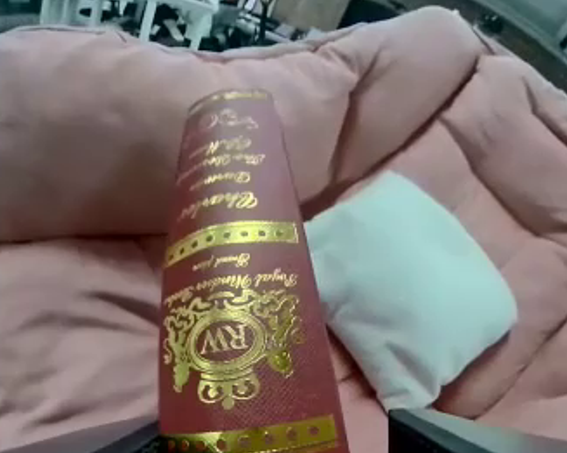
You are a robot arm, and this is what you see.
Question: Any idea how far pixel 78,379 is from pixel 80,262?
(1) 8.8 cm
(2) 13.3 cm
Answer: (1)

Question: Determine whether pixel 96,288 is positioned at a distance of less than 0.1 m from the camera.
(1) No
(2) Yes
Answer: (1)

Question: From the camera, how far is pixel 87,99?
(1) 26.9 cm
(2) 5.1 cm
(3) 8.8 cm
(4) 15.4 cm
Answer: (4)

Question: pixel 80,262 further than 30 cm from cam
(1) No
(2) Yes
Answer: (1)

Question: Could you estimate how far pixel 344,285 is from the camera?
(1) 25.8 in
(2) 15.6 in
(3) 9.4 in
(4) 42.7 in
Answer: (3)

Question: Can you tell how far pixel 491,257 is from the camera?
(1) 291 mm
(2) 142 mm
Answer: (1)

